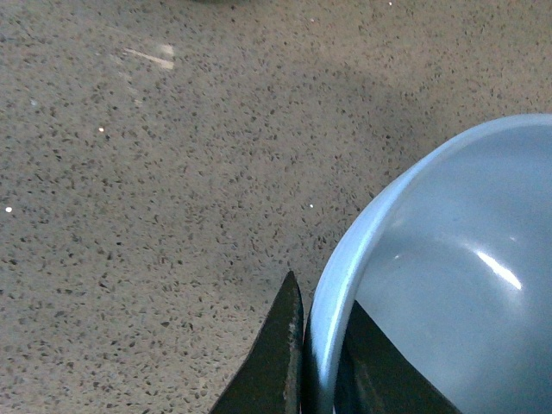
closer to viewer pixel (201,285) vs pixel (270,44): Pixel (201,285).
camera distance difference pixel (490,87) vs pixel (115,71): 38 mm.
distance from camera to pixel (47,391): 145 mm.
